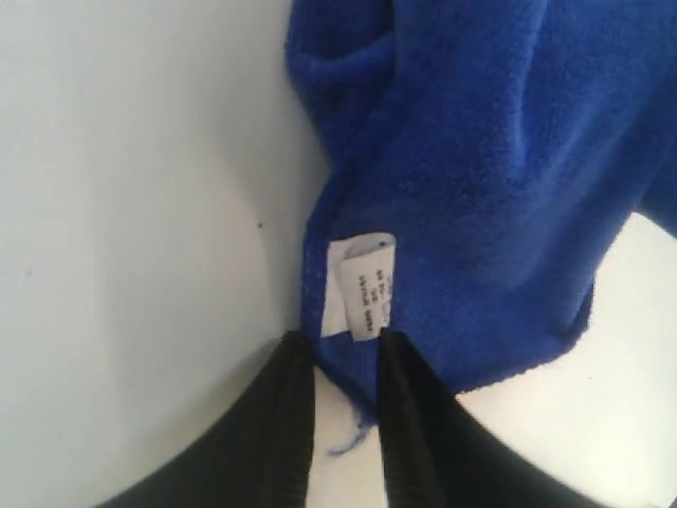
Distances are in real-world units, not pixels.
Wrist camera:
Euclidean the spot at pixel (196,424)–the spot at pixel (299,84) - 7.3 centimeters
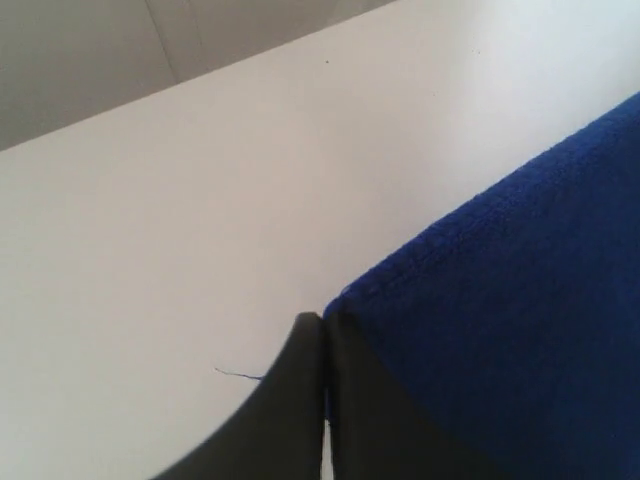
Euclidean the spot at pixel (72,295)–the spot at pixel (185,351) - 8.6 centimeters
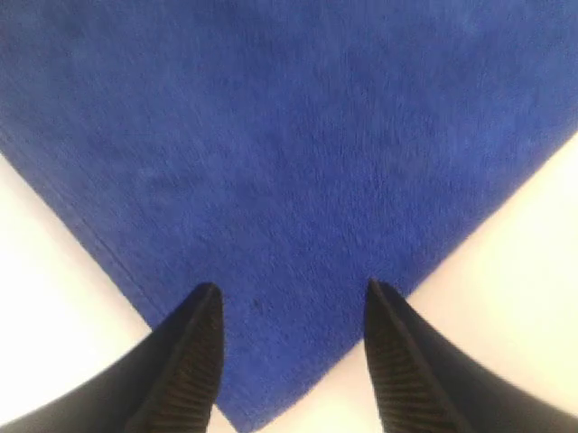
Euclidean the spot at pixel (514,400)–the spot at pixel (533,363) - 17.4 centimeters
